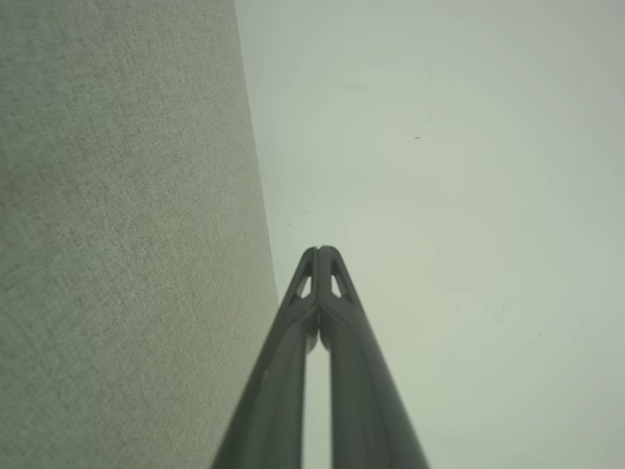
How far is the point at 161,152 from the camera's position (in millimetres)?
220

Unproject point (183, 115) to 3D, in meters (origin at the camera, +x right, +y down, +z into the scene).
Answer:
(-0.102, -0.095, 0.256)

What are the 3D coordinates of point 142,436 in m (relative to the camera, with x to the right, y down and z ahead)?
(-0.108, 0.128, 0.193)

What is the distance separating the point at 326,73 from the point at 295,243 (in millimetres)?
306

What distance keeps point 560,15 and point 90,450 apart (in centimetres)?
64.0

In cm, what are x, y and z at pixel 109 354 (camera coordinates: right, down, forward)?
(-11.1, 6.5, 16.8)

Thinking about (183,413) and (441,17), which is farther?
(441,17)

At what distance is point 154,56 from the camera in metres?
0.216

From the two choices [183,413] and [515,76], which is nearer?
[183,413]

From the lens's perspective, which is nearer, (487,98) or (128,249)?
(128,249)

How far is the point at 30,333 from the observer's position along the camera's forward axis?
0.420 feet

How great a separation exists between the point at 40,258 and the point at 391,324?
0.630 meters

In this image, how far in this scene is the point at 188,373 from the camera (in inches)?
9.71

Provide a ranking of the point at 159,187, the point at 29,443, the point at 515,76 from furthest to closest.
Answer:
the point at 515,76, the point at 159,187, the point at 29,443

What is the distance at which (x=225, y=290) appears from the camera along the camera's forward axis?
0.331 meters

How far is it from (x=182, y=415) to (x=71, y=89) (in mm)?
227

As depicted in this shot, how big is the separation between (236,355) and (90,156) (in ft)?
0.870

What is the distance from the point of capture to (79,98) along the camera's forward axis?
0.152 metres

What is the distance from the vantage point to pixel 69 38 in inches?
5.79

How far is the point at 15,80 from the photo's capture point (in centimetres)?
12.3

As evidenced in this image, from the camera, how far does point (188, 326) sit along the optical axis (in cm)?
25.0

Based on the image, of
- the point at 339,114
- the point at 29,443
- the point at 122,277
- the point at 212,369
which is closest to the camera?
the point at 29,443

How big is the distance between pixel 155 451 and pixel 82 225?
0.159 meters
